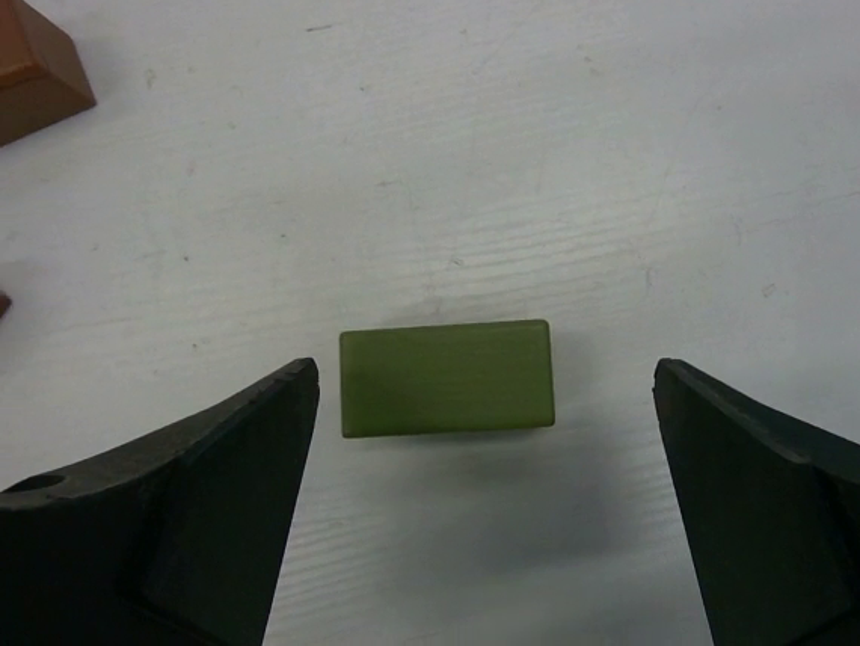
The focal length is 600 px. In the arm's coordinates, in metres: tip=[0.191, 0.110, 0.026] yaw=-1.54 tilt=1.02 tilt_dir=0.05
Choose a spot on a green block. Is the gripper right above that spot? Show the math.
Green block: at (460, 378)
Spot straight below the gripper: (491, 365)
Error right in the picture ~ -0.008 m
Error up in the picture ~ -0.004 m
Picture right, in the arm's axes = (cos(yaw), sin(yaw)) = (cos(-1.54), sin(-1.54)) = (0.031, -1.000)
Picture up, in the arm's axes = (-sin(yaw), cos(yaw)) = (1.000, 0.031)
Move = error right * picture right + error up * picture up = -0.008 * (0.031, -1.000) + (-0.004) * (1.000, 0.031) = (-0.004, 0.008) m
New position = tip + move = (0.191, 0.110) + (-0.004, 0.008) = (0.187, 0.118) m
Length of the move = sqrt((-0.004)**2 + 0.008**2) = 0.009 m
Lined up (within 0.02 m)? 0.009 < 0.02, so yes
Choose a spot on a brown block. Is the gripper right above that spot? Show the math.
Brown block: at (46, 88)
Spot straight below the gripper: (491, 365)
Error right in the picture ~ -0.144 m
Error up in the picture ~ 0.087 m
Picture right, in the arm's axes = (cos(yaw), sin(yaw)) = (cos(-1.54), sin(-1.54)) = (0.031, -1.000)
Picture up, in the arm's axes = (-sin(yaw), cos(yaw)) = (1.000, 0.031)
Move = error right * picture right + error up * picture up = -0.144 * (0.031, -1.000) + 0.087 * (1.000, 0.031) = (0.083, 0.147) m
New position = tip + move = (0.191, 0.110) + (0.083, 0.147) = (0.274, 0.257) m
Length of the move = sqrt(0.083**2 + 0.147**2) = 0.169 m
Lined up (within 0.02 m)? 0.169 >= 0.02, so no
